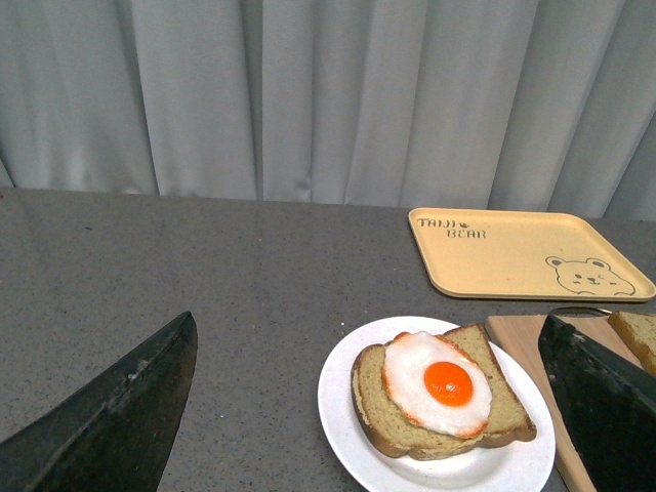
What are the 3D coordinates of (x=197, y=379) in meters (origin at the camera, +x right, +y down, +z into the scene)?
(-0.126, 0.124, 0.396)

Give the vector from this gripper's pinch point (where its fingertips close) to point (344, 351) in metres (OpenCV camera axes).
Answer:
(0.007, 0.079, 0.300)

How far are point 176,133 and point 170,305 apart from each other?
323 mm

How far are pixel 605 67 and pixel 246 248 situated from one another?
613 millimetres

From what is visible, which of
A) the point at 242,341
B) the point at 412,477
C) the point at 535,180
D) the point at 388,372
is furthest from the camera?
the point at 535,180

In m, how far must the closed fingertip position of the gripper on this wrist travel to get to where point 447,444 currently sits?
0.26

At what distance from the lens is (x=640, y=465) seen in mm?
71

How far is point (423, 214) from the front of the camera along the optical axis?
2.318ft

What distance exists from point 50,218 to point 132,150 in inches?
6.68

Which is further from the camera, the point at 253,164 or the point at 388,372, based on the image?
the point at 253,164

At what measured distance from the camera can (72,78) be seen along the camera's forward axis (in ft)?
1.98

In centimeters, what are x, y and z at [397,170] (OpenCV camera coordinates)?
(11.8, -13.8, 69.2)

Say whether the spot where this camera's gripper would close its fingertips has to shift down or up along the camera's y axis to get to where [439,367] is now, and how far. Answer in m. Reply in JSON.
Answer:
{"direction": "down", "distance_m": 0.079}

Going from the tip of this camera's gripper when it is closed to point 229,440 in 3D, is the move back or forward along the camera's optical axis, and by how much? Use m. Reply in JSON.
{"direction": "forward", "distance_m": 0.243}

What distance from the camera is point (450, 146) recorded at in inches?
26.22

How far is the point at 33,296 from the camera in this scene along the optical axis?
0.49 meters

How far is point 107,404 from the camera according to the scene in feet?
0.22

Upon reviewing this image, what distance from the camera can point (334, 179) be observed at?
714 mm

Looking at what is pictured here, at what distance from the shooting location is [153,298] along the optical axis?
1.623 feet

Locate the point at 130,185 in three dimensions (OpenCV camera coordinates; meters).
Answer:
(-0.356, -0.122, 0.736)

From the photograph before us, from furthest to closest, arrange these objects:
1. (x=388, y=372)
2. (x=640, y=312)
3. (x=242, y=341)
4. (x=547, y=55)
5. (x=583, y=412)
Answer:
(x=547, y=55) → (x=640, y=312) → (x=242, y=341) → (x=388, y=372) → (x=583, y=412)

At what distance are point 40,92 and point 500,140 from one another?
734 mm

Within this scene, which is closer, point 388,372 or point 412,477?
point 412,477

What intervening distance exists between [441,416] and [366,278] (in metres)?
0.26

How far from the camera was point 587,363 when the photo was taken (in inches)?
3.20

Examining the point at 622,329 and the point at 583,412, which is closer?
the point at 583,412

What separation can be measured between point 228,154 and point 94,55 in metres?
0.23
